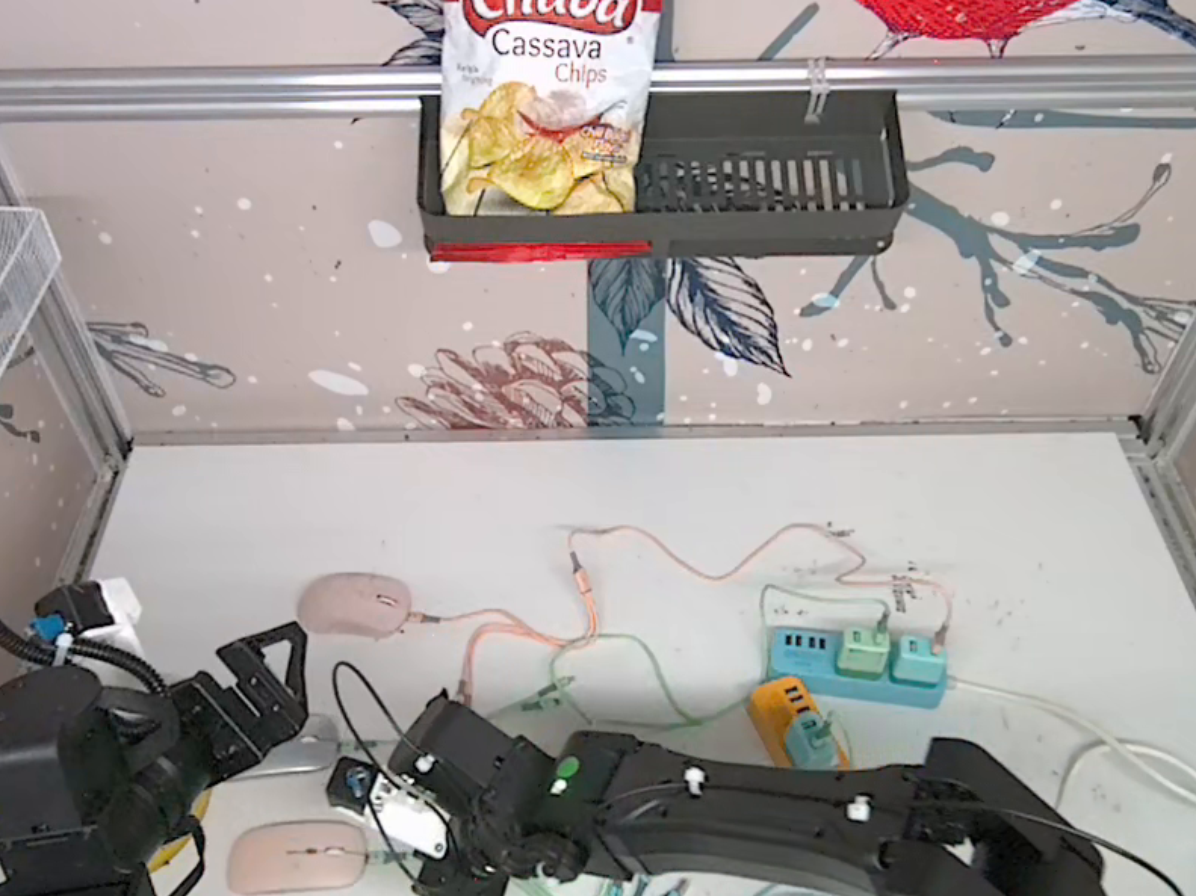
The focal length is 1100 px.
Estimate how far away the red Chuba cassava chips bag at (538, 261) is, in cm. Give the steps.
True span ≈ 18.0 cm
Edge pixels: (431, 260), (646, 262)
Apparent span = √((646 − 431)² + (262 − 260)²) = 215 px
Distance from the camera = focal length × true span / apparent span = 1100 × 18.0 / 215 = 92.1 cm
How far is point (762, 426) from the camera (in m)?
1.276
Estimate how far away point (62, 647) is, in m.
0.606
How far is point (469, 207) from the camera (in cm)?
89.7
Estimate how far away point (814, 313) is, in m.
1.176
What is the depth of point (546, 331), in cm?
118.8
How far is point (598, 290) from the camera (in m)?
1.157
